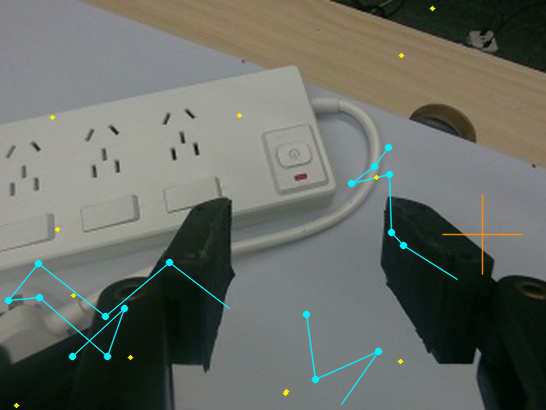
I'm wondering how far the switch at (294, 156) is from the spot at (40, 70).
Approx. 19.2 centimeters.
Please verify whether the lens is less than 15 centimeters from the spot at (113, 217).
No.
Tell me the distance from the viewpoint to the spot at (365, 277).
Approx. 20.7 centimeters.
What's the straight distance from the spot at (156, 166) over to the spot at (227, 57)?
Approx. 10.4 centimeters.
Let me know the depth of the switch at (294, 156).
Approx. 20.3 centimeters.
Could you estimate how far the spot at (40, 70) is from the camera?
Approx. 25.5 centimeters.
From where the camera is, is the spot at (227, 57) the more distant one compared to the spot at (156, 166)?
Yes.
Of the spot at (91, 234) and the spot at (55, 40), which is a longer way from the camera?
The spot at (55, 40).
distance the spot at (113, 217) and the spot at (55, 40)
Approx. 16.1 centimeters.
